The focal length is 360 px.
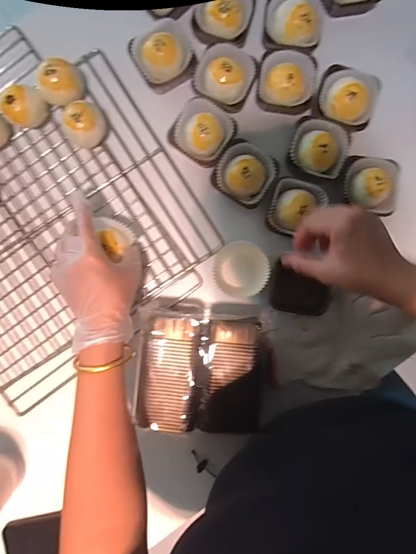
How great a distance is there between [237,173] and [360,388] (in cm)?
33.3

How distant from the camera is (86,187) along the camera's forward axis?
0.482m

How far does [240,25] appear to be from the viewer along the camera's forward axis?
457 mm

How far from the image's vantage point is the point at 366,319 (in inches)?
18.95

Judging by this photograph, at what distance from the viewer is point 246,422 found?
42.9cm

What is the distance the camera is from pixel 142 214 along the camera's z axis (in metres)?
0.488

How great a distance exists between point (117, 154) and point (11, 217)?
166mm

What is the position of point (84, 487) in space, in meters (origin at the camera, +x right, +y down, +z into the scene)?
(-0.112, 0.192, 0.324)

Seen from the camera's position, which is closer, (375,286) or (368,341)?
(375,286)

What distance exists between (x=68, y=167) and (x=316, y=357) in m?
0.425

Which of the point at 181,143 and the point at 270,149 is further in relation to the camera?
the point at 270,149

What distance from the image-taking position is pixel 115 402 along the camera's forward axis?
363 mm

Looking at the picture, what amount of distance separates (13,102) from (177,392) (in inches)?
15.96

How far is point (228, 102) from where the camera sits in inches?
18.33

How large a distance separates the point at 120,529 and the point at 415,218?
0.513 meters

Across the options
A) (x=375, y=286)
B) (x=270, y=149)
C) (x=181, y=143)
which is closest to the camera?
(x=375, y=286)

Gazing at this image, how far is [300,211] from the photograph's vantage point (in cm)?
44.4

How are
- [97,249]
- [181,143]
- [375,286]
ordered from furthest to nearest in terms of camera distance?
[181,143], [97,249], [375,286]

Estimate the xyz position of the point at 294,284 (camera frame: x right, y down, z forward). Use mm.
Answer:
(116, 10, 475)

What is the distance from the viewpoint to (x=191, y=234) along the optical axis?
0.493 metres

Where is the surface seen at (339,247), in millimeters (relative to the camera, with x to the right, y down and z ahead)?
(125, -29, 339)

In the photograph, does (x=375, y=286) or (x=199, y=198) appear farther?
(x=199, y=198)

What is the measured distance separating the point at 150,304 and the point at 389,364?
34.7cm
